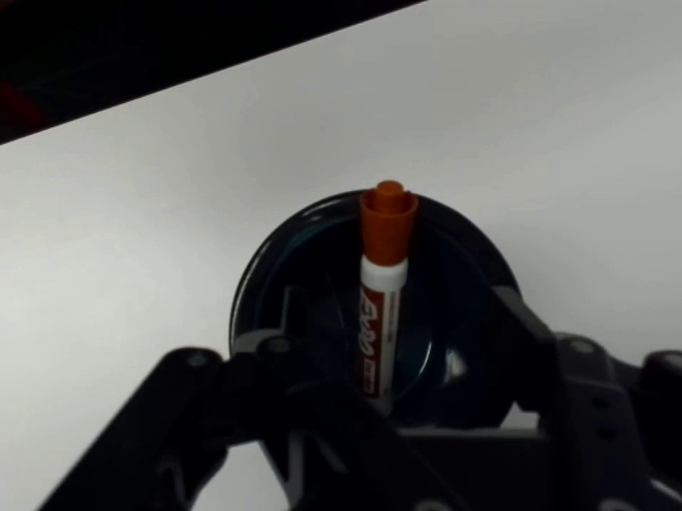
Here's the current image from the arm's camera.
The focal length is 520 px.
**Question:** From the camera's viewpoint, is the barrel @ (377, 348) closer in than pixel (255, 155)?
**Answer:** yes

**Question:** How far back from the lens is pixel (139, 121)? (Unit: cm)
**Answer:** 27.4 centimetres

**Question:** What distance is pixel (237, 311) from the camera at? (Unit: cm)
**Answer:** 18.4 centimetres

